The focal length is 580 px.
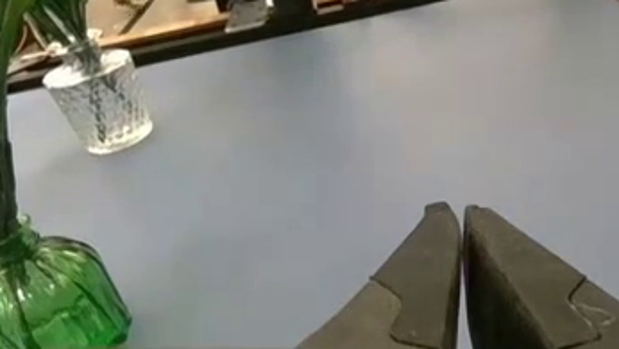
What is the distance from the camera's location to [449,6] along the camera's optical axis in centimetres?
67.9

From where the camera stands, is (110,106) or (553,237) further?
(110,106)

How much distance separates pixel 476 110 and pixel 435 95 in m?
0.049

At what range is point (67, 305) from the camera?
0.316 m

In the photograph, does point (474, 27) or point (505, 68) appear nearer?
point (505, 68)

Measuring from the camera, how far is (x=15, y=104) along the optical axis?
715mm

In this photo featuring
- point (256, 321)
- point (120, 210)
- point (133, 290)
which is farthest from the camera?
point (120, 210)

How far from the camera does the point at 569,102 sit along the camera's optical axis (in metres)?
0.431

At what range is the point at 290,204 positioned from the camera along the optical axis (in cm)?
41.4

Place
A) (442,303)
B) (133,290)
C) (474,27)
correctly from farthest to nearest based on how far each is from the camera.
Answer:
(474,27) → (133,290) → (442,303)

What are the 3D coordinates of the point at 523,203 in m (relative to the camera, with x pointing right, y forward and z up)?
(0.133, 0.348, -0.018)

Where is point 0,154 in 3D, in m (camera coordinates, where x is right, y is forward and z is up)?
(-0.138, 0.288, 0.010)

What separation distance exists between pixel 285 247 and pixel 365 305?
12.20 inches

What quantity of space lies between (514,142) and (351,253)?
150 mm

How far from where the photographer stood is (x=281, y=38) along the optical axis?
71.0 centimetres

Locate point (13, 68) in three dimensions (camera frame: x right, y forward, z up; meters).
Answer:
(-0.367, 0.790, 0.135)

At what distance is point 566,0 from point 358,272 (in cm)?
45.3

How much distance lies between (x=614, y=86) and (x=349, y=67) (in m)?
0.260

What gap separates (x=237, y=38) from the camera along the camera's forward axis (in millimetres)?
732

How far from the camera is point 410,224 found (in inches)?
14.23

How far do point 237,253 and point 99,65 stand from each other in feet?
0.825

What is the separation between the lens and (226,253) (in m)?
0.388

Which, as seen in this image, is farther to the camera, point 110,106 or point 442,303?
point 110,106
